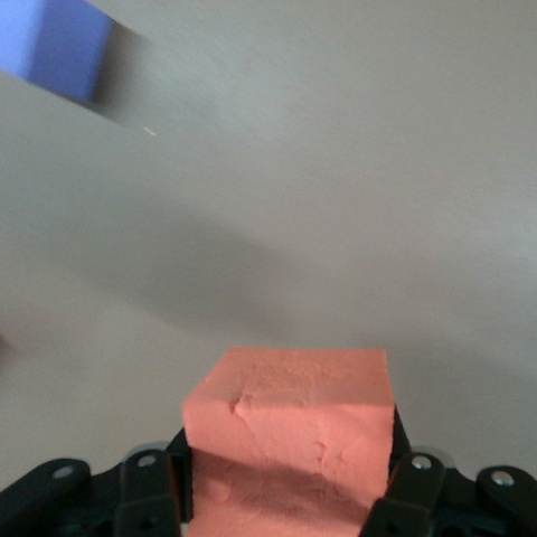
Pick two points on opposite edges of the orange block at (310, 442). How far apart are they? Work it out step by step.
Actual span ≈ 5.8 cm
Endpoints: (188, 442), (391, 442)
Apparent span = 391 − 188 = 203 px
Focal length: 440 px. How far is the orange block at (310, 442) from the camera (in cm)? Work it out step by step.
Depth = focal length × actual span ÷ apparent span = 440 × 5.8 ÷ 203 = 12.6 cm
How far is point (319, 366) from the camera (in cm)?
15.3
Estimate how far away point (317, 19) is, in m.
0.28
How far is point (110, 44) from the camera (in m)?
0.29
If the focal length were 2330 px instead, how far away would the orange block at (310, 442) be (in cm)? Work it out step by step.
Depth = focal length × actual span ÷ apparent span = 2330 × 5.8 ÷ 203 = 66.6 cm
